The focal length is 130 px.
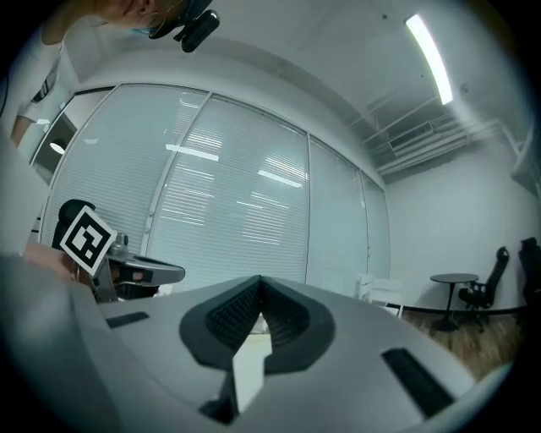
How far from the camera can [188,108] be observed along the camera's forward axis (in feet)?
2.40

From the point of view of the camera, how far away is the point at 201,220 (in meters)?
0.69

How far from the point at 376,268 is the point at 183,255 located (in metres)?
2.19

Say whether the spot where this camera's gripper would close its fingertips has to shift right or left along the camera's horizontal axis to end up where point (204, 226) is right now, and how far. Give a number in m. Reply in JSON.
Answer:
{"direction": "left", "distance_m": 0.360}

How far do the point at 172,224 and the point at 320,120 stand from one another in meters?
1.98

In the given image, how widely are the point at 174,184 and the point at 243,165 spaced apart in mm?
462

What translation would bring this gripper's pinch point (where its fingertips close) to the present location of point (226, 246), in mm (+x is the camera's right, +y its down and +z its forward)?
(-240, 131, 612)

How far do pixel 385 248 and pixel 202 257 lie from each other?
8.246ft

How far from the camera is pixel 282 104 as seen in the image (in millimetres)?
1157

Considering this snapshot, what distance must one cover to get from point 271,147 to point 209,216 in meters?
0.74

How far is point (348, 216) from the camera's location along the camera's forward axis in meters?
1.25

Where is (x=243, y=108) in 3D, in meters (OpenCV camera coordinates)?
(-0.220, -0.968, 0.954)

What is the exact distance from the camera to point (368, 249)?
1.35 metres

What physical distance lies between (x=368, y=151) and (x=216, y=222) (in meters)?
2.88

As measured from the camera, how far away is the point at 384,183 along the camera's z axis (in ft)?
6.77

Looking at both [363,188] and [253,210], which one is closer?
[253,210]

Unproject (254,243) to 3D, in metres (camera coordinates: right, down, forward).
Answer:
(-0.089, 0.182, 0.791)

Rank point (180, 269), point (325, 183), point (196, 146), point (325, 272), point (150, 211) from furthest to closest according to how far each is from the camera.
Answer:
point (325, 183)
point (325, 272)
point (196, 146)
point (150, 211)
point (180, 269)

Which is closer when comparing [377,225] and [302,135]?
[302,135]

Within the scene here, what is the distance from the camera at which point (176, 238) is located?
608 mm

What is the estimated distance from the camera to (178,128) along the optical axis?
68.9 centimetres

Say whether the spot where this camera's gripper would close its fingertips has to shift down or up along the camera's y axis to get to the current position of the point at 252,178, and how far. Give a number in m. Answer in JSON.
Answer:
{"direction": "up", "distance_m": 0.305}

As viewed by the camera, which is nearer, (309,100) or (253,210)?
(253,210)

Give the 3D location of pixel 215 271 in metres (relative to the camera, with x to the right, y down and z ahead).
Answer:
(-0.298, 0.325, 0.666)

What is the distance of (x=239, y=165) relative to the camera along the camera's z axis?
2.765 ft

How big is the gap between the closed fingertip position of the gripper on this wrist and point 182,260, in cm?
70.5

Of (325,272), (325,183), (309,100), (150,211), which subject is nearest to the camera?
(150,211)
